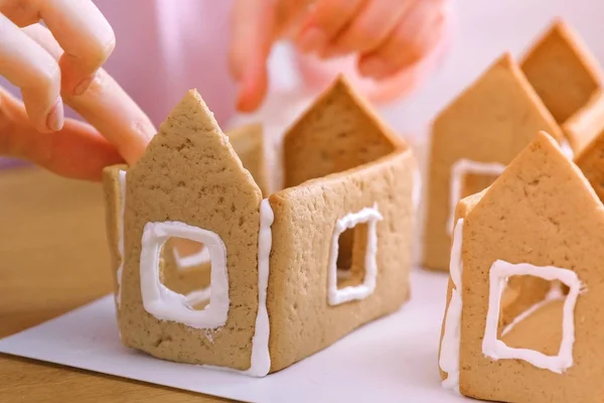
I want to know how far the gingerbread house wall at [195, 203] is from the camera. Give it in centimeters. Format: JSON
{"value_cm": 54}
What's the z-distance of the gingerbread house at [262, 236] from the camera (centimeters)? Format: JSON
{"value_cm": 53}
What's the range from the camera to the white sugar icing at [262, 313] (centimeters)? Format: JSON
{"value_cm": 53}
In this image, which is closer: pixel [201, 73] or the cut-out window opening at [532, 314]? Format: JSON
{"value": "cut-out window opening at [532, 314]"}
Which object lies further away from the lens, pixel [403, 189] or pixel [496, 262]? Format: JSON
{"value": "pixel [403, 189]"}
